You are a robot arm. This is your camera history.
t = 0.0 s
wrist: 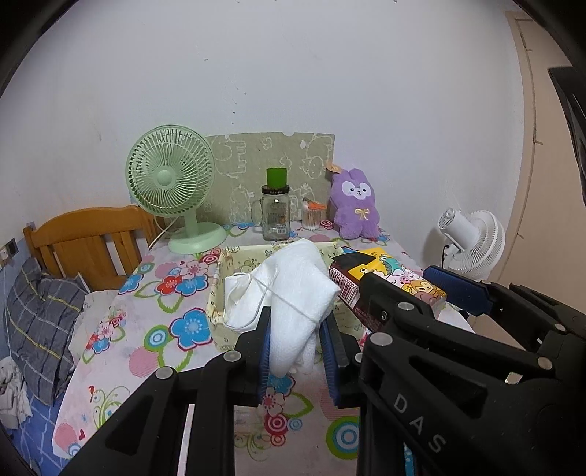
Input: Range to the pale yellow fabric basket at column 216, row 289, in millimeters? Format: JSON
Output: {"result_mm": 273}
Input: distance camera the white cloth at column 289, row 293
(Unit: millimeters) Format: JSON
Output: {"result_mm": 106}
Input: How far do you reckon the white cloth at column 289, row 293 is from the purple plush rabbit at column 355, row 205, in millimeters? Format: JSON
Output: {"result_mm": 543}
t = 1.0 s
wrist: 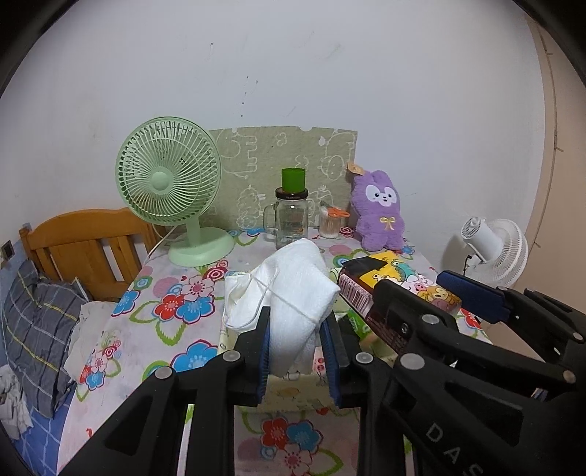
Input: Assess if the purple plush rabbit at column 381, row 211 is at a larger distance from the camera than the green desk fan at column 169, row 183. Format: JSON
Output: {"result": true}
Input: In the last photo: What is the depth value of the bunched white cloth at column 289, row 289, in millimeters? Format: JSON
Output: {"result_mm": 107}
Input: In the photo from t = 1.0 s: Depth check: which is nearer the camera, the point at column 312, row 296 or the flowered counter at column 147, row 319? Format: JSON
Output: {"result": "point at column 312, row 296"}
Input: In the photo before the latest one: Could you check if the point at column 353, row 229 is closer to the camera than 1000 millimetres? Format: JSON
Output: {"result": true}
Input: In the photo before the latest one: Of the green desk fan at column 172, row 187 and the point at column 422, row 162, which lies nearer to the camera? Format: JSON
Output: {"result": "green desk fan at column 172, row 187"}
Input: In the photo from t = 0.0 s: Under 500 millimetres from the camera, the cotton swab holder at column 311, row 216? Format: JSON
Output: {"result": false}
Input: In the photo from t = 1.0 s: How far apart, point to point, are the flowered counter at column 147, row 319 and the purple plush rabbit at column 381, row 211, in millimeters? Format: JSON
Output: {"result_mm": 560}
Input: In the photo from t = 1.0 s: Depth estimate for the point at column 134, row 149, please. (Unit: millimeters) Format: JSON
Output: {"result_mm": 288}
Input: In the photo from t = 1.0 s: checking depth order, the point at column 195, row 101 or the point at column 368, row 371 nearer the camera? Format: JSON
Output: {"result": "point at column 368, row 371"}
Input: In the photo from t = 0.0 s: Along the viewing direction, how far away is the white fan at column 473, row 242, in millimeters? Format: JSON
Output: {"result_mm": 624}
